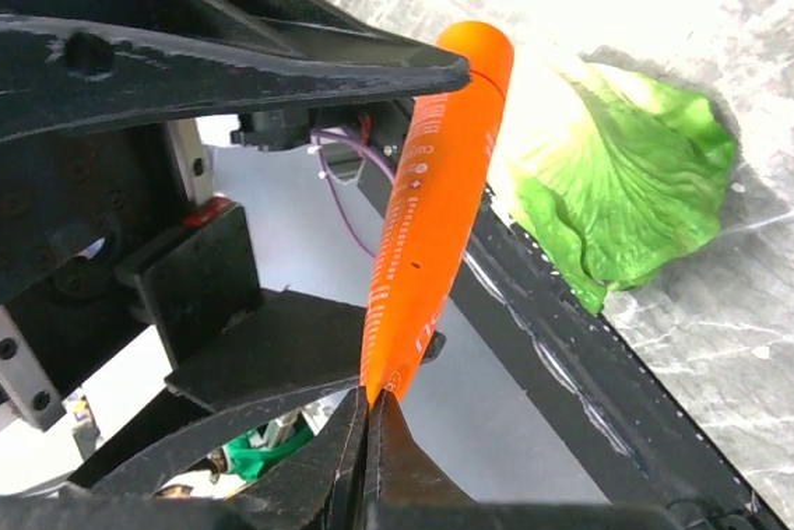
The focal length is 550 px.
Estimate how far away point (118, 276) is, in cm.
16.7
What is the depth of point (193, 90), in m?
0.11
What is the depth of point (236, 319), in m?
0.20
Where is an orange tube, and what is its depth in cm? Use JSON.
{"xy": [446, 154], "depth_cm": 16.1}
